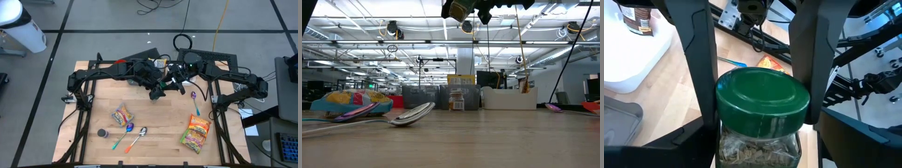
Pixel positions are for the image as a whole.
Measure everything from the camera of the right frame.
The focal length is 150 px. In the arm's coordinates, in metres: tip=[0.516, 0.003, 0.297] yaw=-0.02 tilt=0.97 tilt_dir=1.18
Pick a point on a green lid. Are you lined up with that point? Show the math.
Green lid: at (762, 100)
Where the gripper would land if it went straight down: (767, 112)
Error right in the picture ≈ -0.028 m
Error up in the picture ≈ -0.013 m, ignoring height (the point only appears above the landing spot because of the viewpoint)
Picture right, in the arm's axes = (cos(yaw), sin(yaw)) = (cos(-0.02), sin(-0.02)) = (1.000, -0.020)
Picture up, in the arm's axes = (-sin(yaw), cos(yaw)) = (0.020, 1.000)
Move = error right × picture right + error up × picture up = -0.028 × (1.000, -0.020) + (-0.013) × (0.020, 1.000) = (-0.028, -0.012) m
Target = tip + move = (0.516, 0.003) + (-0.028, -0.012) = (0.488, -0.009) m
Distance to move = √((-0.028)² + (-0.012)²) = 0.030 m
Lined up (within 0.02 m)? 0.030 ≥ 0.02, so no
